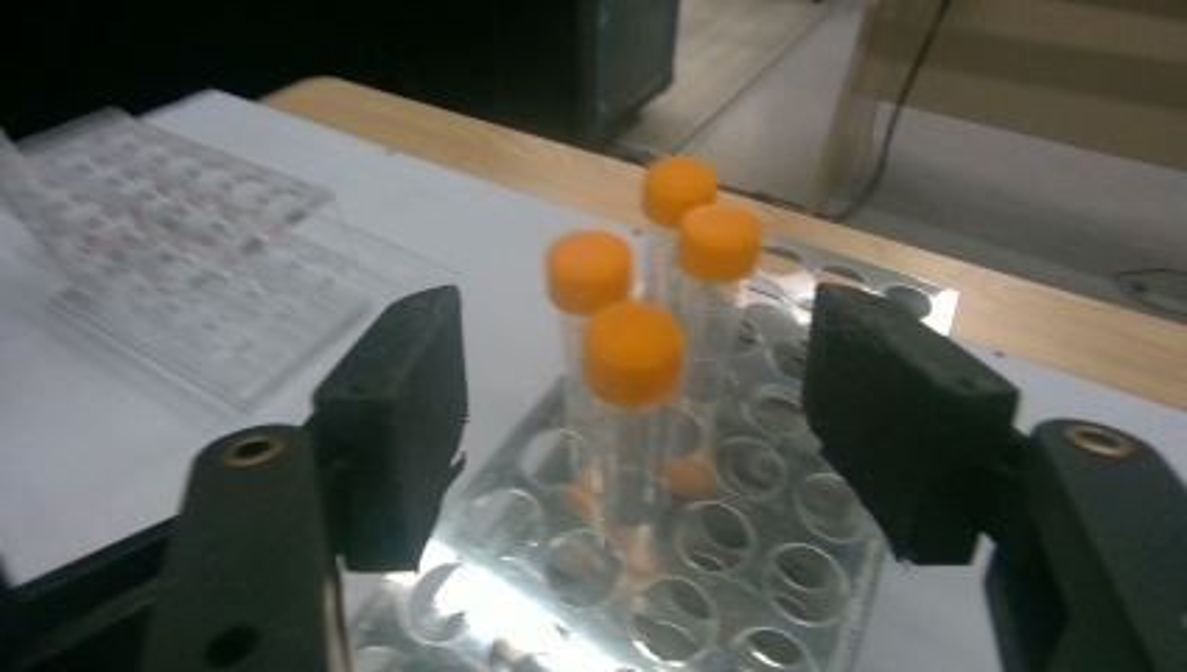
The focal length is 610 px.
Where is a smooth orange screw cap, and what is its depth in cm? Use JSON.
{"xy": [631, 329], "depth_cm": 12.5}
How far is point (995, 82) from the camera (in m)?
1.179
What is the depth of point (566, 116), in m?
1.552
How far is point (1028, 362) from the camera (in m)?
0.298
